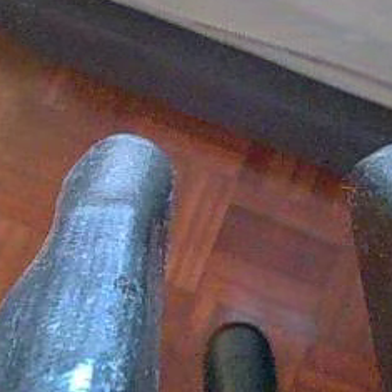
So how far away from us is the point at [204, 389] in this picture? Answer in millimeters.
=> 699
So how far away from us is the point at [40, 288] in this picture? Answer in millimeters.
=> 67
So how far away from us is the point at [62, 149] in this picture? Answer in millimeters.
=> 736
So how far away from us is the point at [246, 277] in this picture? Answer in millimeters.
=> 727
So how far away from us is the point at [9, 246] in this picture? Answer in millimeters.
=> 735
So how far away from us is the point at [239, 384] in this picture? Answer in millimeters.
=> 654
